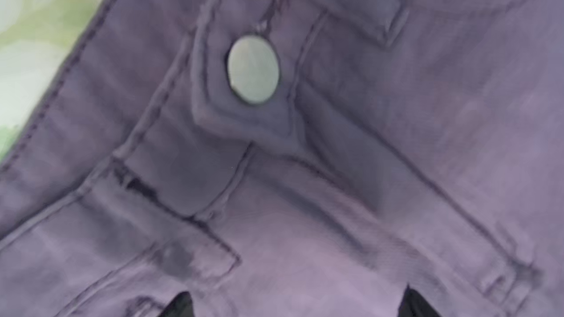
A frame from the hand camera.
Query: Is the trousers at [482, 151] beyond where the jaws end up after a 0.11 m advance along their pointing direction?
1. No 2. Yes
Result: 1.
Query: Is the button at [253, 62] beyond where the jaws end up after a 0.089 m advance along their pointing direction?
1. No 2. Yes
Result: 1.
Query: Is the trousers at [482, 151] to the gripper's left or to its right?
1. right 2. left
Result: 1.
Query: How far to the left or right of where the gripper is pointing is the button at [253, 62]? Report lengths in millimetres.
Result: left: 16 mm
